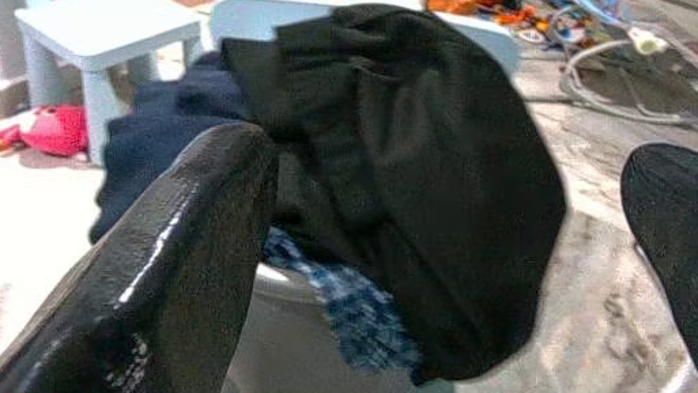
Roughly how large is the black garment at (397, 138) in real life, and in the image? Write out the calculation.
True size ≈ 30.3 cm
Edges: (357, 7), (471, 377)
Size in the image = √((471 − 357)² + (377 − 7)²) = 387 px
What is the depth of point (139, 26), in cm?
123.1
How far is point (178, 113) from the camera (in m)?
0.463
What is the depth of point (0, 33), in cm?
124.4
